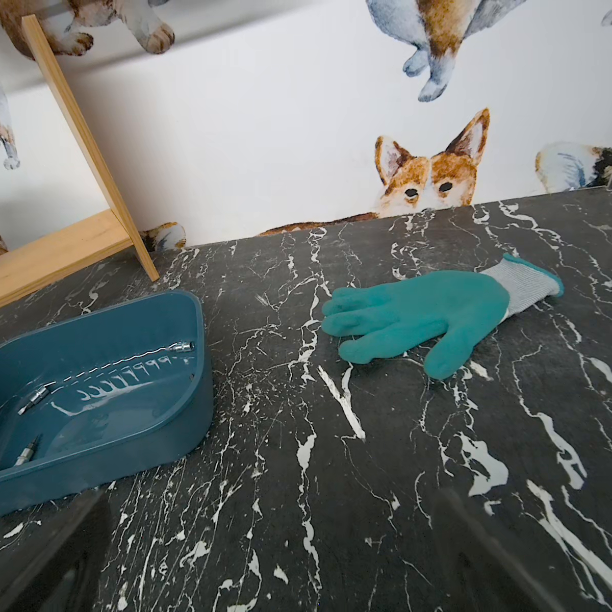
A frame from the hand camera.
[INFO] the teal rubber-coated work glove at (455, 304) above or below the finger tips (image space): above
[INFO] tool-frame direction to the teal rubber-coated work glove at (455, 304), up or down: down
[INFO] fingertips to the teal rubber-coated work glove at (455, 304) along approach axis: 235 mm
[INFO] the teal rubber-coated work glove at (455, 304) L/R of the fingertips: right
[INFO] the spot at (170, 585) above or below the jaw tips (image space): below
